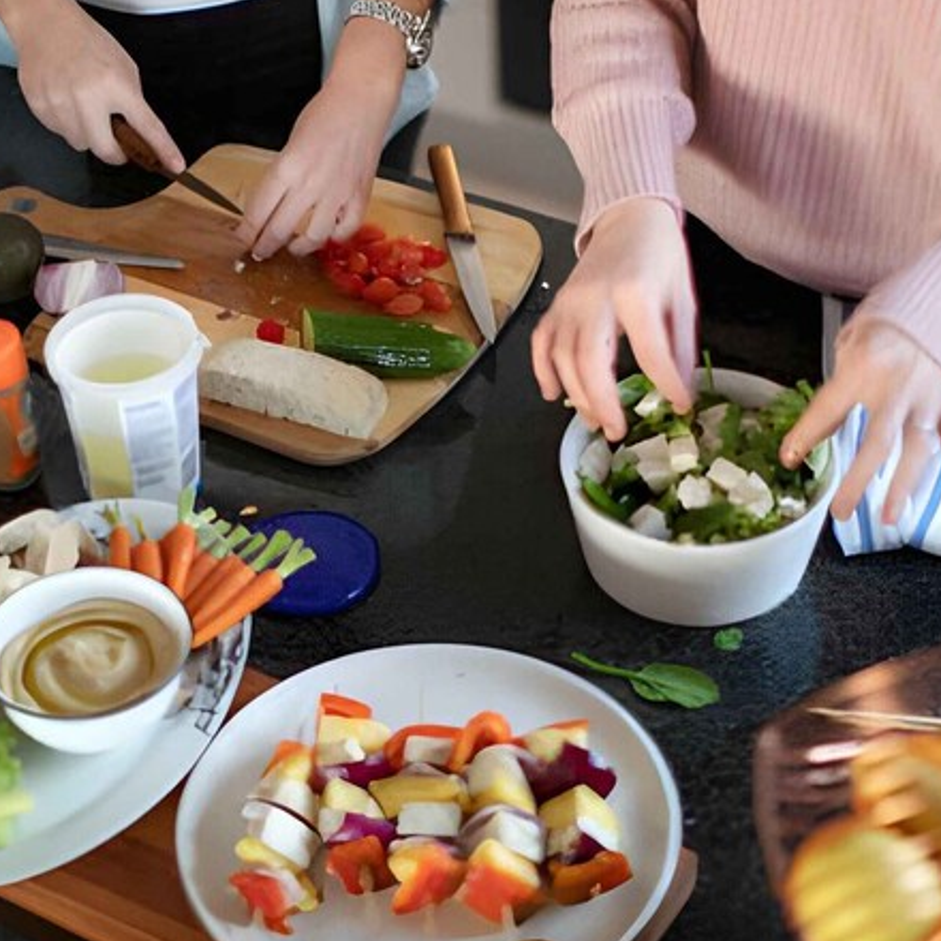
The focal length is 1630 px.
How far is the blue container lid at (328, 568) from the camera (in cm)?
122.4
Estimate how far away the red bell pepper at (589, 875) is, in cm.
96.5
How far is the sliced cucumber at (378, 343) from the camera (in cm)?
139.8
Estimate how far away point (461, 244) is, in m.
1.526
